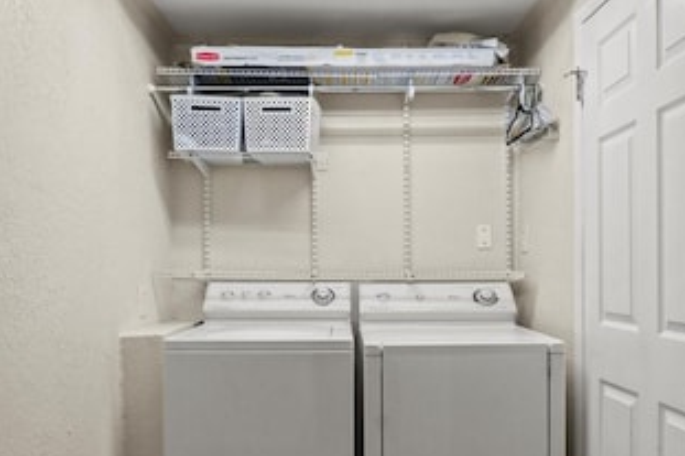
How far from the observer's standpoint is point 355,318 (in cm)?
298

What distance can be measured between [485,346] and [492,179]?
105 centimetres

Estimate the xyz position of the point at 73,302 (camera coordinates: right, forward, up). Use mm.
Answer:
(-789, 1956, -225)

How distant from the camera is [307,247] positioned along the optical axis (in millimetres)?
3068

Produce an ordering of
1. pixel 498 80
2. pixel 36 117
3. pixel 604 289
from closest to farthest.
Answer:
pixel 36 117 < pixel 604 289 < pixel 498 80

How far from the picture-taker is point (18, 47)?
169 cm

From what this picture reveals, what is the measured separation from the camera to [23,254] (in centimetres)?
165

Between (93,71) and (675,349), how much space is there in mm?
1893

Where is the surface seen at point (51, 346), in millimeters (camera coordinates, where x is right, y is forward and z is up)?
(-784, 1785, -325)

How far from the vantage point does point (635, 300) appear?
1.87 m

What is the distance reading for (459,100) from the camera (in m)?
3.09

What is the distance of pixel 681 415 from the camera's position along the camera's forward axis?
63.9 inches

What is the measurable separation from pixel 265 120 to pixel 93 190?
823mm

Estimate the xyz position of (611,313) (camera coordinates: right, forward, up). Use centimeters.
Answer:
(83, 204, -27)

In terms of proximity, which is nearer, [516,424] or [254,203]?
[516,424]

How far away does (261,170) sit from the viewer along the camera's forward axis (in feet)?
10.2

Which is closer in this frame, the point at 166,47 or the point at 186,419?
the point at 186,419

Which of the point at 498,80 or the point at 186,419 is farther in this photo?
the point at 498,80

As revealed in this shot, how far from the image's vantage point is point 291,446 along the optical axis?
2230 millimetres

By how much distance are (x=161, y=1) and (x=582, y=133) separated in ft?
5.65

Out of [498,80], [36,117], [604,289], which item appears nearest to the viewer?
[36,117]

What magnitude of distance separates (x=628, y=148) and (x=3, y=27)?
1.67m

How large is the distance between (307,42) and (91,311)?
1.62m
